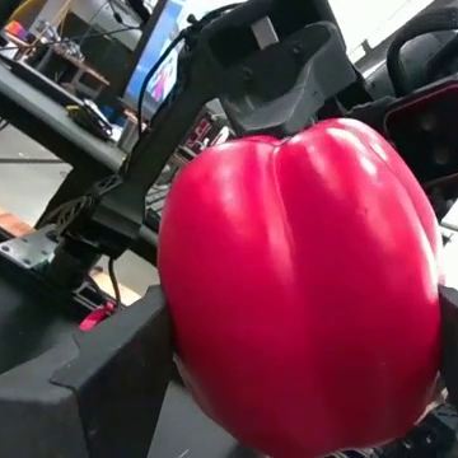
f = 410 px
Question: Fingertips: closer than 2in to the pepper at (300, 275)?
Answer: yes

